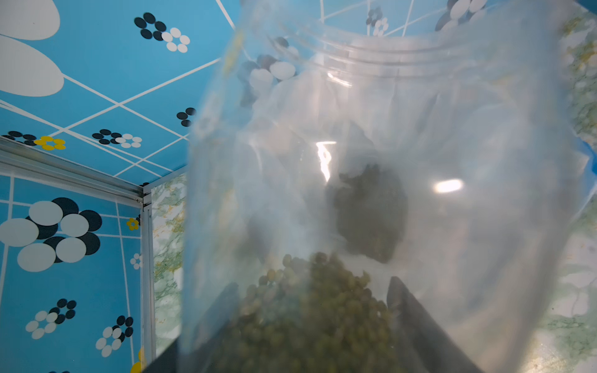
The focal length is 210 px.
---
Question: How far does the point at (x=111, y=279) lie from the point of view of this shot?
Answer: about 441 millimeters

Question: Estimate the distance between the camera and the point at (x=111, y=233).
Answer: about 474 millimeters

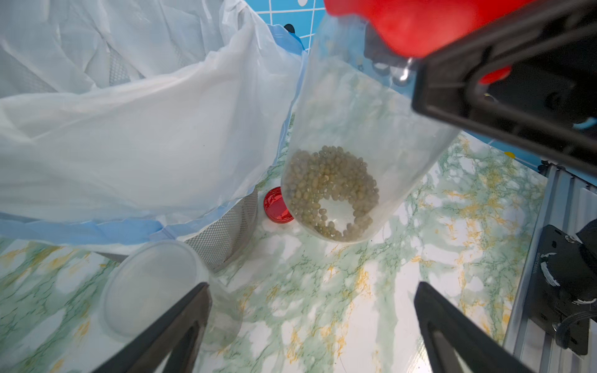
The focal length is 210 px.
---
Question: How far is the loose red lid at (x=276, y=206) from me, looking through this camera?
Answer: about 368 millimeters

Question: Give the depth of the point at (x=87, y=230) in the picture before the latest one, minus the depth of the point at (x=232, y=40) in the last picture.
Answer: 299 millimeters

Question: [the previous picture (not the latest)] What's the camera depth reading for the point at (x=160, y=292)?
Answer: about 451 millimeters

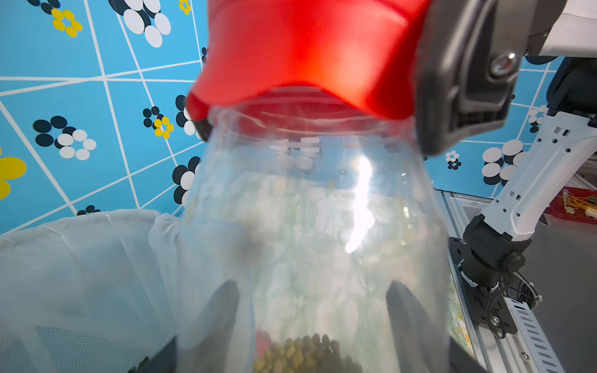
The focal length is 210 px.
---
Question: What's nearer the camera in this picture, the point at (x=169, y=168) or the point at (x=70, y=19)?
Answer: the point at (x=70, y=19)

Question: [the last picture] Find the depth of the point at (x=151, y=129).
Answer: about 510 millimeters

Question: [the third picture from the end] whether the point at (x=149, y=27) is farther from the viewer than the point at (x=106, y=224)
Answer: no

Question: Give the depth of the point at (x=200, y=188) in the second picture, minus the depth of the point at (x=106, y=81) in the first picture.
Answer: -209 millimeters

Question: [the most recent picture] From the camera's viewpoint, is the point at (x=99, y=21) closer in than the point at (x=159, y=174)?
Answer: yes

